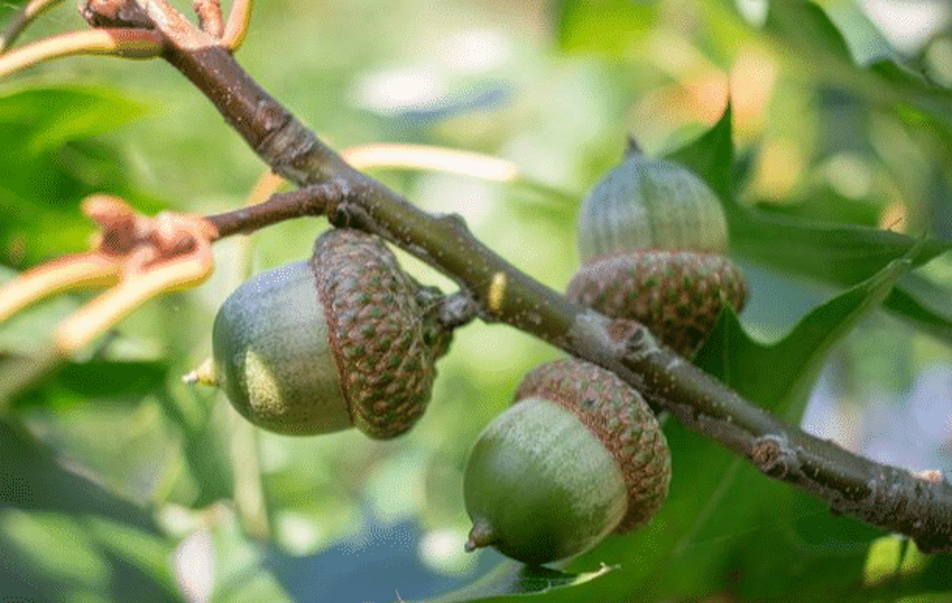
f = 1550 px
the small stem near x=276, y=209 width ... 0.2 centimeters
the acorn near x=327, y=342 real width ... 1.6 centimeters
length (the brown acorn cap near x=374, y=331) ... 1.9 centimeters
